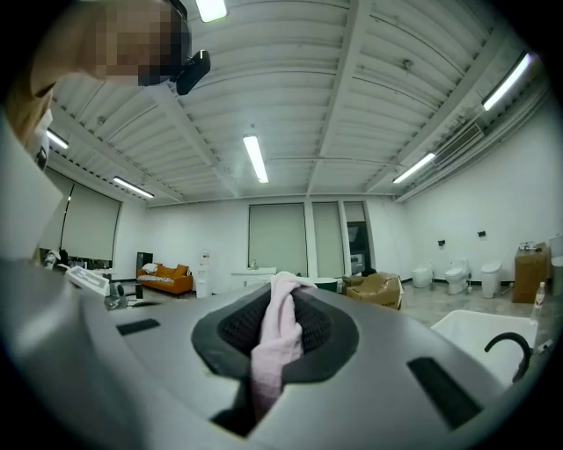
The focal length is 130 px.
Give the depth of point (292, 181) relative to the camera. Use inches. 121.7 in
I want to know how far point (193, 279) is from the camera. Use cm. 306.1 cm
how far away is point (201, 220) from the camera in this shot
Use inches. 136.2 in
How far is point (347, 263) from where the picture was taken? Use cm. 309.0 cm
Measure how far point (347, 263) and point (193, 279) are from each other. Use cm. 411.3 cm
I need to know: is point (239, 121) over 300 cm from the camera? no
